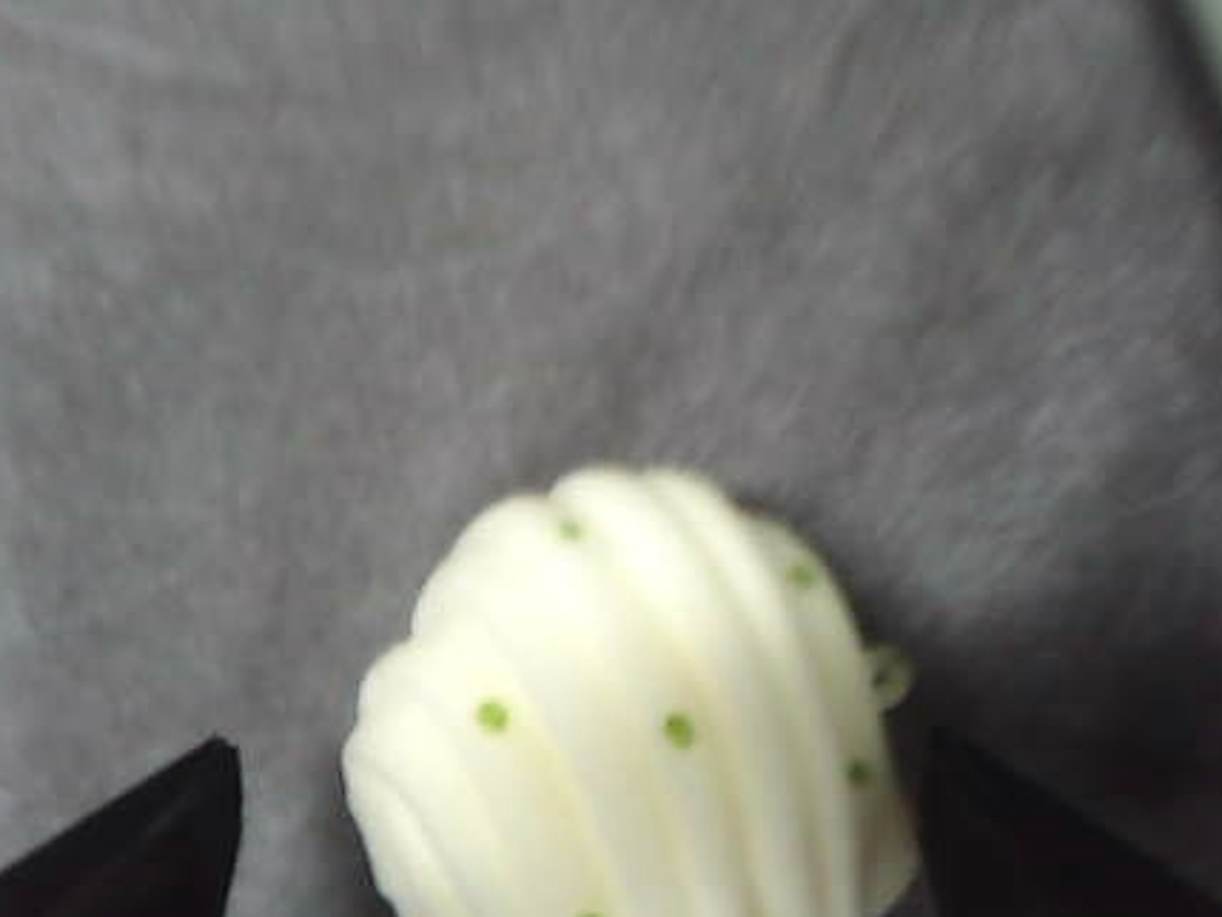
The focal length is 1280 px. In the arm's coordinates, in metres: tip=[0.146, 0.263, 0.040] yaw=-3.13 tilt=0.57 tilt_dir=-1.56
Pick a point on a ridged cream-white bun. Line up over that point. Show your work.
Ridged cream-white bun: pixel (628, 761)
Going straight down, the gripper lands at: (591, 779)
Error right in the picture ≈ 0.003 m
Error up in the picture ≈ 0.002 m
Picture right, in the arm's axes = (cos(yaw), sin(yaw)) = (cos(-3.13), sin(-3.13)) = (-1.000, -0.012)
Picture up, in the arm's axes = (-sin(yaw), cos(yaw)) = (0.012, -1.000)
Move = error right × picture right + error up × picture up = 0.003 × (-1.000, -0.012) + 0.002 × (0.012, -1.000) = (-0.003, -0.002) m
Target = tip + move = (0.146, 0.263) + (-0.003, -0.002) = (0.143, 0.261) m
Length of the move = √((-0.003)² + (-0.002)²) = 0.004 m
Lined up before the move (within 0.02 m)? 0.004 < 0.02, so yes
